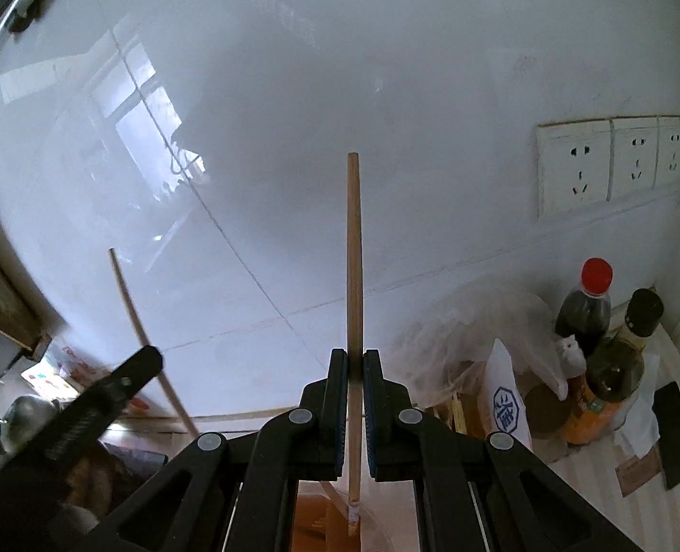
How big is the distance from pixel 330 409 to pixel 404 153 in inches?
6.58

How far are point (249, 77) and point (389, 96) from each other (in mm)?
90

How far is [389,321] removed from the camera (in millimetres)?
288

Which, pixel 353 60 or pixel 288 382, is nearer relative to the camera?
pixel 353 60

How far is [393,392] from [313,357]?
246mm

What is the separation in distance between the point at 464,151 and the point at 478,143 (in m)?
0.012

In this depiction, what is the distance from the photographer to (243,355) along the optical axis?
0.326 m

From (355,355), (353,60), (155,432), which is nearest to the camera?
(355,355)

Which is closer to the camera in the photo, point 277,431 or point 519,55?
point 277,431

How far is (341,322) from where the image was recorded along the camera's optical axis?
0.948 ft

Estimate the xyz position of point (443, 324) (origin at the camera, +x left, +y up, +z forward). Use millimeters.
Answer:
(-102, -48, 277)

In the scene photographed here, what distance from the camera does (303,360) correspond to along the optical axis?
0.330 meters

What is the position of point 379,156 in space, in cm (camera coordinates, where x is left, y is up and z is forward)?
(-2.6, 8.1, 18.7)

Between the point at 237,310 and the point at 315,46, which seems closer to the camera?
the point at 315,46

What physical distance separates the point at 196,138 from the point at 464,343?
0.952 ft

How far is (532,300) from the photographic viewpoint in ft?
0.854

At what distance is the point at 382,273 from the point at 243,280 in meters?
0.123

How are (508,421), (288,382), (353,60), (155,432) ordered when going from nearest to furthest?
(353,60) < (508,421) < (288,382) < (155,432)

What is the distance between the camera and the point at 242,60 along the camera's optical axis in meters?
0.142

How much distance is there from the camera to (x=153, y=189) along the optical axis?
194mm

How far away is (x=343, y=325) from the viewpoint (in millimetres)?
291

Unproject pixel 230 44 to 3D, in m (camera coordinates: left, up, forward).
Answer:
(0.071, 0.145, 0.133)

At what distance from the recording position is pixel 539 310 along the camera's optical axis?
0.259m
